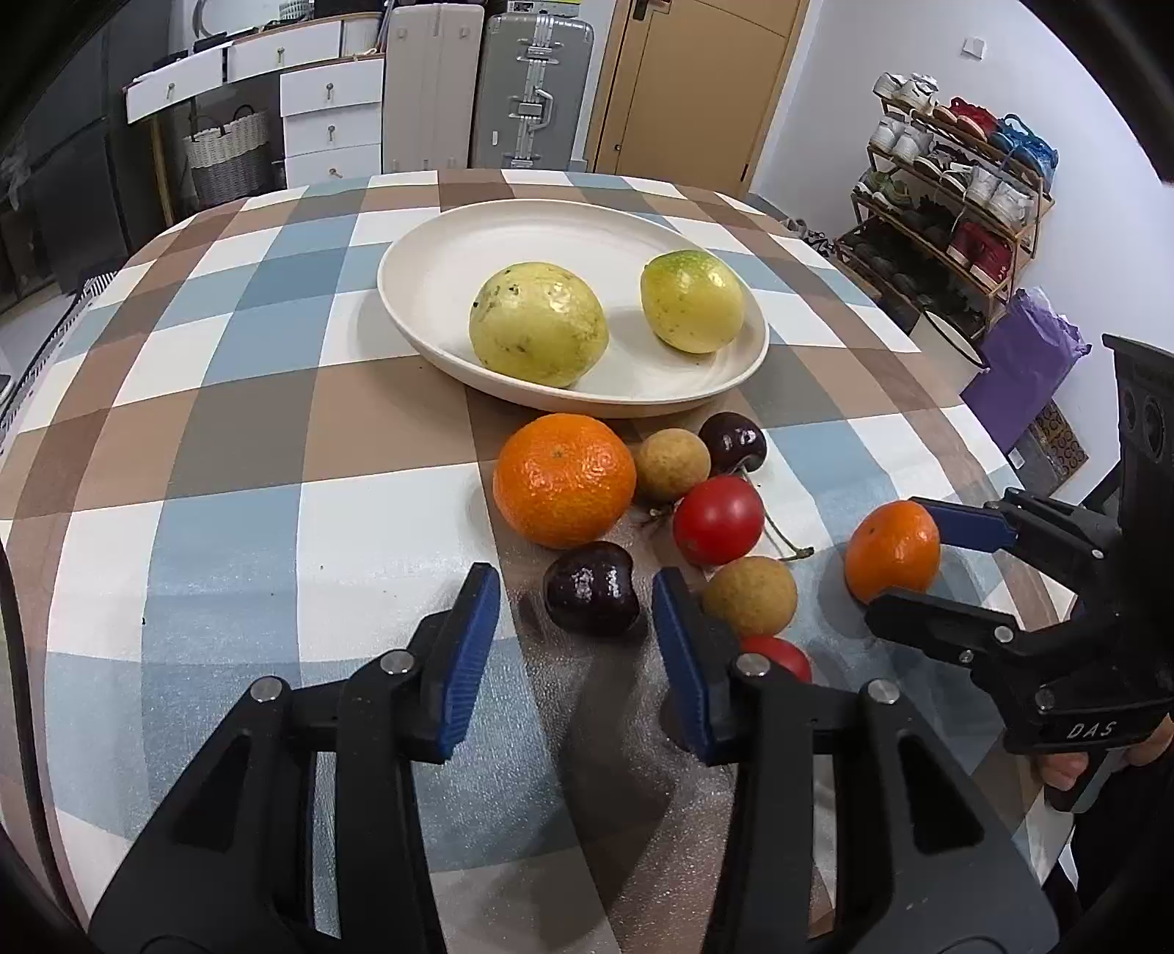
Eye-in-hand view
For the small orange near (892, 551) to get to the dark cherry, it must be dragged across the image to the left.
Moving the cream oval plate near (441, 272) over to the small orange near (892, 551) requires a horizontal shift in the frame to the right.
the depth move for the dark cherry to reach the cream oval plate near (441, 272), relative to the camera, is farther
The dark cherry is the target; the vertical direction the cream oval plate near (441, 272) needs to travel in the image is down.
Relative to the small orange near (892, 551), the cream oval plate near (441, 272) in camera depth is farther.
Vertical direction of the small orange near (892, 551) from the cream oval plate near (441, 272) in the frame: down
